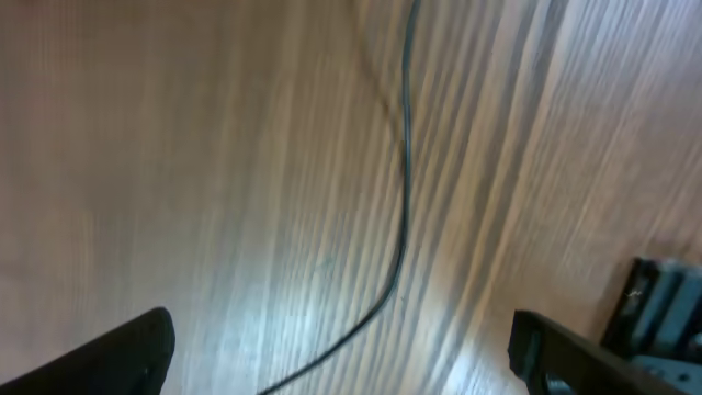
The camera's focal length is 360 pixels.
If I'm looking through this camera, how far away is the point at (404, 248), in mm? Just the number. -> 223
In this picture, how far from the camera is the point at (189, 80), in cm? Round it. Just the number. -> 20
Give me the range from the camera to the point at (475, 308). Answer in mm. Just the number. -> 232
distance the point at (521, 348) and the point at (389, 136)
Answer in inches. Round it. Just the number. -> 5
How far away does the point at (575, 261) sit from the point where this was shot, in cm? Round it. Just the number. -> 22
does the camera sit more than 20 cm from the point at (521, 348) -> no
